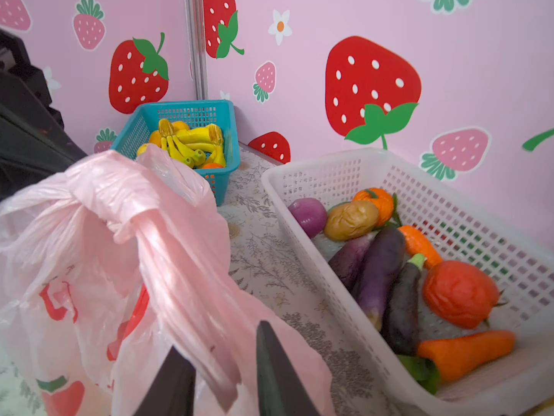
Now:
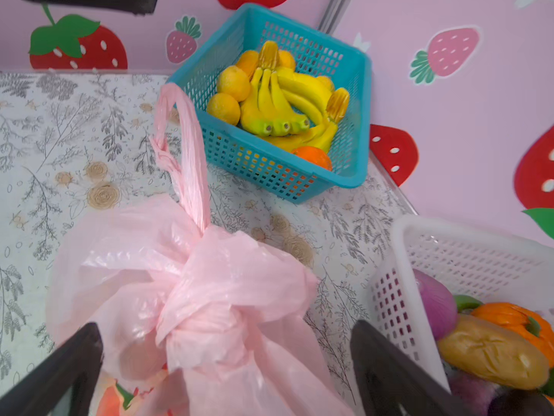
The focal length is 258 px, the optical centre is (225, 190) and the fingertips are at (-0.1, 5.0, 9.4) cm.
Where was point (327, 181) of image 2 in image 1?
[221, 174]
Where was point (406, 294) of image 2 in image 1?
[280, 212]
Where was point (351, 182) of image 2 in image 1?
[231, 168]
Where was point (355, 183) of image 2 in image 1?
[234, 167]
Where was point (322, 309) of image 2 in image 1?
[255, 254]
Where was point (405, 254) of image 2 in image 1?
[272, 187]
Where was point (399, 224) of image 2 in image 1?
[264, 175]
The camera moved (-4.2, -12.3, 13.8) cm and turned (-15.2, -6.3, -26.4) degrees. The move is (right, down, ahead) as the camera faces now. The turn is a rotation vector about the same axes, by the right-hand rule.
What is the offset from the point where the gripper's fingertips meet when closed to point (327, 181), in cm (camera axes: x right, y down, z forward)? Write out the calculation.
In image 1: (221, 174)
Lens distortion: small
Without the rotation = (221, 174) rotated by (15.2, 6.3, 26.4) degrees = (273, 111)
Shift in y = 111 − 181 = -70 px
Pixels from centre = 111 − 190 = -79 px
Depth = (focal length × move down − pixels from centre × move ahead) / shift = (258 × (-12.3) − (-79) × 13.8) / (-70) = (-3173.4 − (-1090.2)) / (-70) = -2083.2 / (-70) = 29.8 cm
Right of the camera = (x − centre x) × depth / focal length = (327 − 225) × 29.8 / 258 = 11.8 cm
Down from the camera = (y − centre y) × depth / focal length = (181 − 190) × 29.8 / 258 = -1.0 cm
Offset = (right, down, depth) − fingertips = (11.8, -1.0, 29.8) − (-0.1, 5.0, 9.4) = (11.9, -6.0, 20.4) cm
Is that point where the fingertips would close? no
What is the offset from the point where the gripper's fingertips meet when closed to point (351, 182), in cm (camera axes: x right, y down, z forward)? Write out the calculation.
In image 1: (231, 168)
Lens distortion: small
Without the rotation = (231, 168) rotated by (15.2, 6.3, 26.4) degrees = (286, 110)
Shift in y = 110 − 182 = -72 px
Pixels from centre = 110 − 190 = -80 px
Depth = (focal length × move down − pixels from centre × move ahead) / shift = (258 × (-12.3) − (-80) × 13.8) / (-72) = (-3173.4 − (-1104)) / (-72) = -2069.4 / (-72) = 28.7 cm
Right of the camera = (x − centre x) × depth / focal length = (351 − 225) × 28.7 / 258 = 14.0 cm
Down from the camera = (y − centre y) × depth / focal length = (182 − 190) × 28.7 / 258 = -0.9 cm
Offset = (right, down, depth) − fingertips = (14.0, -0.9, 28.7) − (-0.1, 5.0, 9.4) = (14.1, -5.9, 19.3) cm
Is that point where the fingertips would close? no
